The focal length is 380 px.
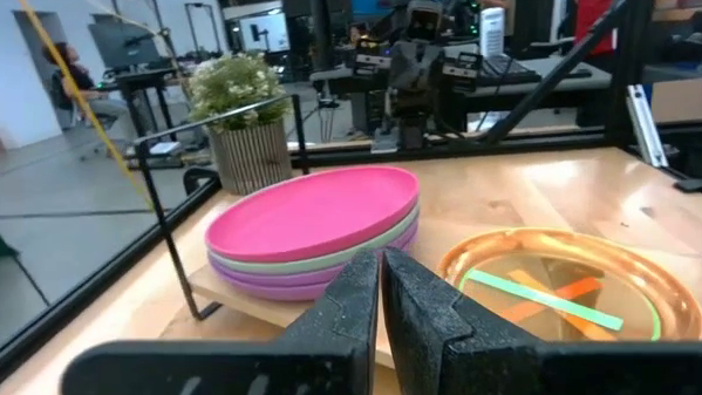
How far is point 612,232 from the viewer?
429 millimetres

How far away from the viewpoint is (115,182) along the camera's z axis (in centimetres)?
363.0

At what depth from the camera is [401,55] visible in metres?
0.521

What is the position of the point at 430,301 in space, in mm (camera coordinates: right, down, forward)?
(15, 20, 72)

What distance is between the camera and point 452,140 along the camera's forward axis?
2.435 feet

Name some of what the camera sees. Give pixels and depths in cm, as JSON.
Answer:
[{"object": "plates", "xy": [307, 272], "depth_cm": 26.5}]

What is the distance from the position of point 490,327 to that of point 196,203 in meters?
0.637

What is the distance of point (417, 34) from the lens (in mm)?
555

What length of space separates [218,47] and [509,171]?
434.5cm

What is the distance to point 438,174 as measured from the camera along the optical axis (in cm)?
65.9

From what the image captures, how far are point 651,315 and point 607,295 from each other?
0.096 ft

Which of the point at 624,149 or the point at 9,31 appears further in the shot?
the point at 9,31

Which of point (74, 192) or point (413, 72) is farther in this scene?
point (74, 192)

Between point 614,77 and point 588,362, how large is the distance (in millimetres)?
800

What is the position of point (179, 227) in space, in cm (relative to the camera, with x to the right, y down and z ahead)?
(-26.0, 4.6, 57.0)

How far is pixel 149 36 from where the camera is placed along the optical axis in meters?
3.607

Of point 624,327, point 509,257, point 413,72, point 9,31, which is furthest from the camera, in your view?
point 9,31

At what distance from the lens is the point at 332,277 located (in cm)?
27.1
